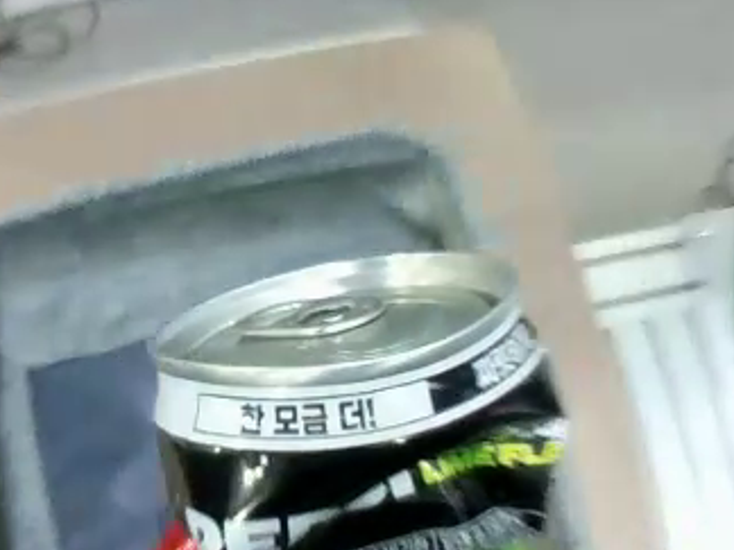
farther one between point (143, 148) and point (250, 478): Point (143, 148)
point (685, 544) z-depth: 47 cm
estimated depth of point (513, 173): 40 cm
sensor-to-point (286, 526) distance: 10 cm
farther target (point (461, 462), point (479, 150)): Point (479, 150)
